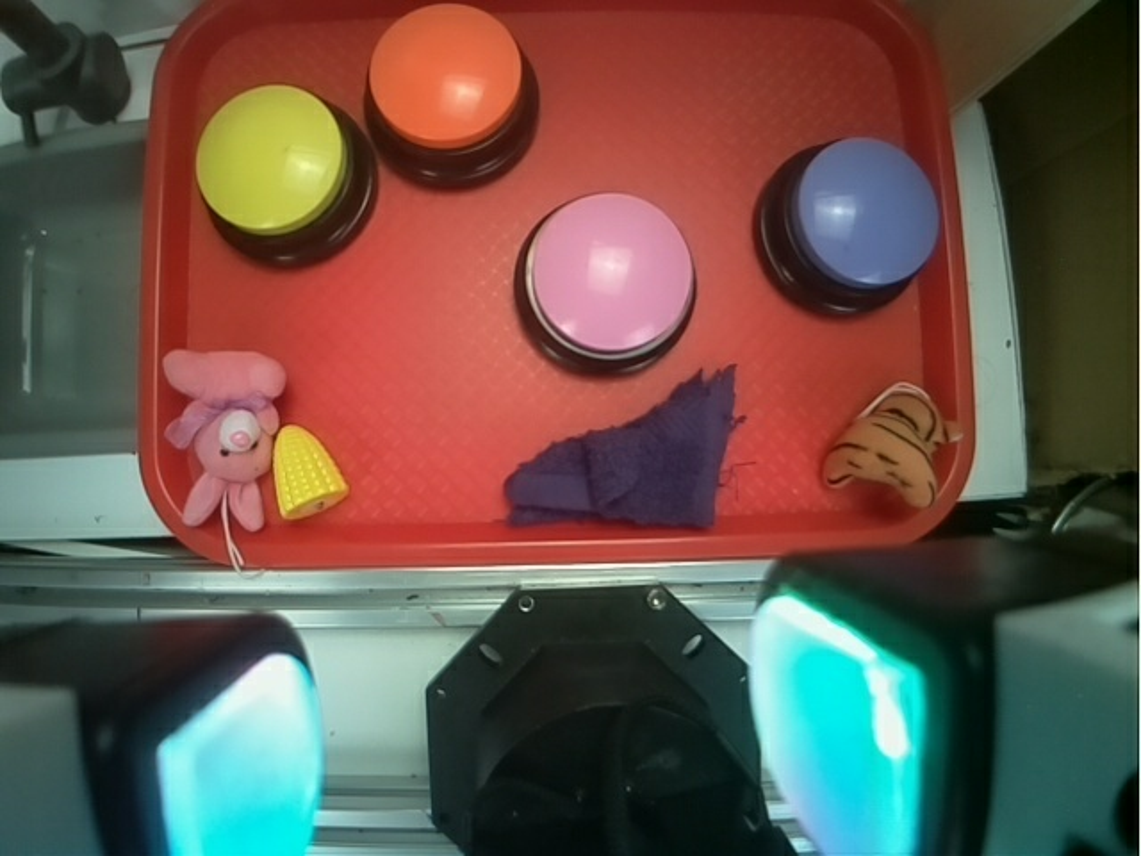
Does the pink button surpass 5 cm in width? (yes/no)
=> Yes
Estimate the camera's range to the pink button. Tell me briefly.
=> The depth is 26.5 cm.
